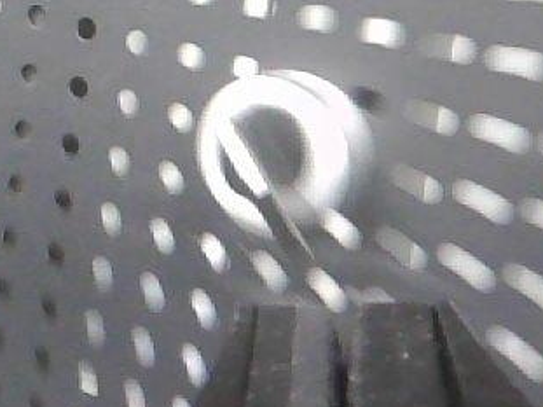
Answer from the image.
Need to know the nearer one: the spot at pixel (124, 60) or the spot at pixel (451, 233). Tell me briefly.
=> The spot at pixel (451, 233).
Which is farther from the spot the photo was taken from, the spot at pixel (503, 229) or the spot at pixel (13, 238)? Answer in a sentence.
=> The more distant is the spot at pixel (13, 238).
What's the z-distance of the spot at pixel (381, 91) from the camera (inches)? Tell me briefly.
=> Somewhere near 7.6 in.
